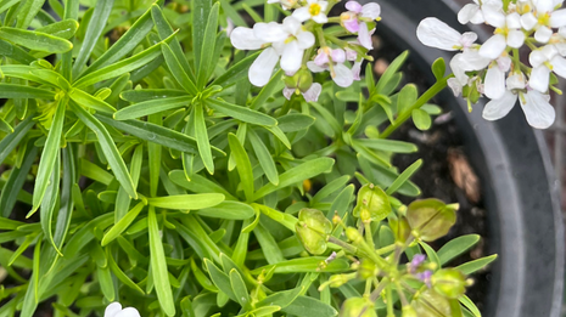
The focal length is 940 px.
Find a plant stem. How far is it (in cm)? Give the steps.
Location: (415, 106)
Edge pixels: (380, 137), (449, 77)
Apparent span = √((449 − 380)² + (137 − 77)²) = 91 px
True span ≈ 1.5 cm
Distance from the camera = focal length × true span ÷ apparent span = 940 × 1.5 ÷ 91 = 15.5 cm
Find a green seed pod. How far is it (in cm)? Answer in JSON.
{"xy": [431, 218], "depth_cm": 13.8}
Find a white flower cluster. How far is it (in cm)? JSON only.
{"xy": [309, 23], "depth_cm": 14.0}
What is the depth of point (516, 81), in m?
0.14
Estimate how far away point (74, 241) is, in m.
0.17
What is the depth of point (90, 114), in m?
0.15
